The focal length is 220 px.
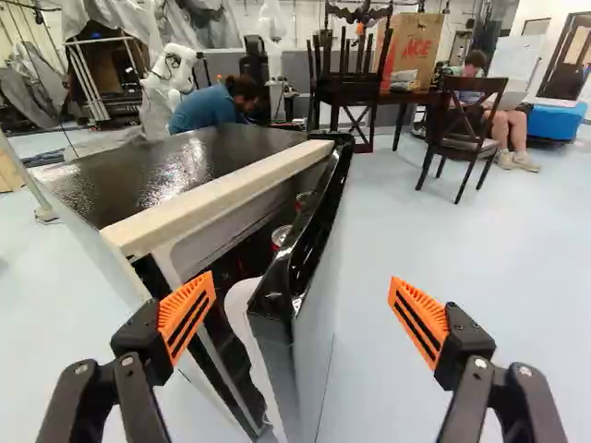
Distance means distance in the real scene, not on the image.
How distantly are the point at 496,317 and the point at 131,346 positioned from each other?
4.366 ft

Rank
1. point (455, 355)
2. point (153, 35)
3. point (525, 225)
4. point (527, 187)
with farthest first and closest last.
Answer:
point (153, 35) → point (527, 187) → point (525, 225) → point (455, 355)

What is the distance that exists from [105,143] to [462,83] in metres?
4.39

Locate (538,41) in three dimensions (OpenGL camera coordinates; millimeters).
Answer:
(4755, 3870, -4189)

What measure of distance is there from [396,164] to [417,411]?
7.920 feet

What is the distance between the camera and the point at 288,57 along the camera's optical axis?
2.90 m

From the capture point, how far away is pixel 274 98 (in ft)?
5.81

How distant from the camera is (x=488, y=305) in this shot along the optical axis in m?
1.03

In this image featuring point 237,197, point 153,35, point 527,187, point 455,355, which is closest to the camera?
point 455,355

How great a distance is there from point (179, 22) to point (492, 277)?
4.14 m

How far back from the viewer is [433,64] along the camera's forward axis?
6.852 ft

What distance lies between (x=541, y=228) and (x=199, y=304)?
221.8 cm

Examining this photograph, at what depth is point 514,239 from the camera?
143.2cm

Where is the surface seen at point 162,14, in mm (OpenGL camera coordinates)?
(-1754, 2659, -2579)

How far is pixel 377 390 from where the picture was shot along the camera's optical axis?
74.4cm

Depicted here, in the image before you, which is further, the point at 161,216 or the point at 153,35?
the point at 153,35

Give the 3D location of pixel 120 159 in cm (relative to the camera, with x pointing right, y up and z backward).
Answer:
(-33.6, 13.1, -39.4)

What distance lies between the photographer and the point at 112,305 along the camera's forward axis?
103.5cm

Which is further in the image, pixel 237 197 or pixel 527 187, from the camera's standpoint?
pixel 527 187

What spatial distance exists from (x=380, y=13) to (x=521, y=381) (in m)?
2.44

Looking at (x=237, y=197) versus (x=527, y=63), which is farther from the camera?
(x=527, y=63)

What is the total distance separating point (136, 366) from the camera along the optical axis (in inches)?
3.82

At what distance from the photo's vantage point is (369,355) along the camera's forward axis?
837mm
